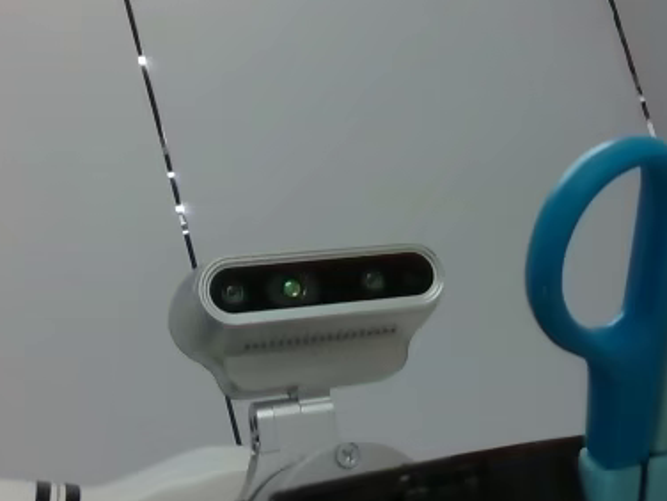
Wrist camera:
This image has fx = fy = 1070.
what depth is the spot at pixel (499, 77) at
Report lengths in cm. No need to be exact. Don't use digits. -> Eighty-eight centimetres
I want to know how far the spot at pixel (353, 208) is from the spot at pixel (463, 48). Report lengths in cm. No need to be exact. Don't use digits. -> Sixteen centimetres
the camera and the spot at pixel (329, 157) less than 40 centimetres apart? True or false? -> False
What depth would a depth sensor at the camera report for the spot at pixel (463, 48)? Report lengths in cm. No need to be exact. Don't use digits. -> Eighty-eight centimetres
Along the viewing direction, how far away is the spot at pixel (31, 311)? Report lengths in cm. No need to be exact. Don't use digits. -> Eighty centimetres
distance from camera to the spot at pixel (353, 208)? Report lengths in cm. No need to be exact. Don't use digits. -> Eighty-five centimetres
Work out how far the spot at pixel (600, 283) is from the camera's viewpoint. Report lengths in cm. No need to be exact. Don't use digits. -> Eighty-seven centimetres
